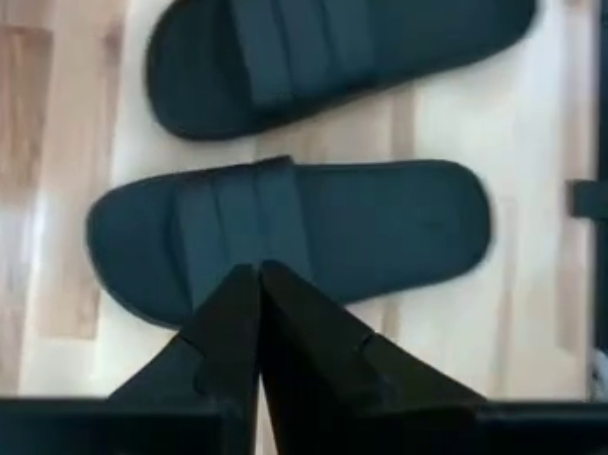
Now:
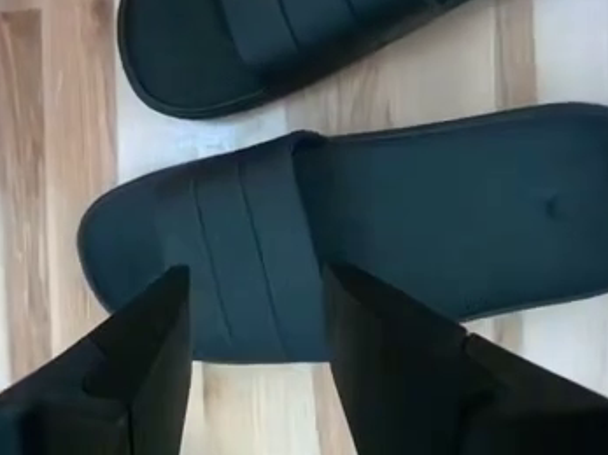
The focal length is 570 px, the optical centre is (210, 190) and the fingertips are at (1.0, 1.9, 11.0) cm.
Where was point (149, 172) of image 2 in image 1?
[144, 177]
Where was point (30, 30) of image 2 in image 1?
[43, 46]
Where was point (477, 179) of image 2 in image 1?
[387, 201]
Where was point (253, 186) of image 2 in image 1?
[264, 191]
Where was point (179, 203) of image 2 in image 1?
[199, 202]
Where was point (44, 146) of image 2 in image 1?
[42, 146]
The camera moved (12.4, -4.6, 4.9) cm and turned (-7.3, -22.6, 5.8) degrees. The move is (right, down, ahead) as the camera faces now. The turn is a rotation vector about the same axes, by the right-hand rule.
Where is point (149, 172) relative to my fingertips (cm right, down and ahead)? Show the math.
In image 1: (144, 177)
Lens distortion: small
Corrected for the turn = (144, 177) rotated by (7.3, 22.6, -5.8) degrees = (369, 96)
Parallax in x = 369 − 149 = 220 px
Pixels from centre = 369 − 210 = 159 px
Depth = (focal length × move right − pixels from centre × move ahead) / parallax = (570 × 12.4 − 159 × 4.9) / 220 = (7068 − 779.1) / 220 = 6288.9 / 220 = 28.6 cm
Right of the camera = (x − centre x) × depth / focal length = (149 − 210) × 28.6 / 570 = -3.1 cm
Down from the camera = (y − centre y) × depth / focal length = (172 − 190) × 28.6 / 570 = -0.9 cm
Offset = (right, down, depth) − fingertips = (-3.1, -0.9, 28.6) − (1.0, 1.9, 11.0) = (-4.1, -2.8, 17.6) cm
Would closing now pinch that exact spot? no
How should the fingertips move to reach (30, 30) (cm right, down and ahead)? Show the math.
In image 1: (43, 46)
Lens distortion: small
Corrected for the turn = (43, 46) rotated by (7.3, 22.6, -5.8) degrees = (253, -21)
Parallax in x = 253 − 30 = 223 px
Pixels from centre = 253 − 210 = 43 px
Depth = (focal length × move right − pixels from centre × move ahead) / parallax = (570 × 12.4 − 43 × 4.9) / 223 = (7068 − 210.7) / 223 = 6857.3 / 223 = 30.8 cm
Right of the camera = (x − centre x) × depth / focal length = (30 − 210) × 30.8 / 570 = -9.7 cm
Down from the camera = (y − centre y) × depth / focal length = (30 − 190) × 30.8 / 570 = -8.6 cm
Offset = (right, down, depth) − fingertips = (-9.7, -8.6, 30.8) − (1.0, 1.9, 11.0) = (-10.7, -10.5, 19.8) cm
Would closing now pinch that exact spot? no
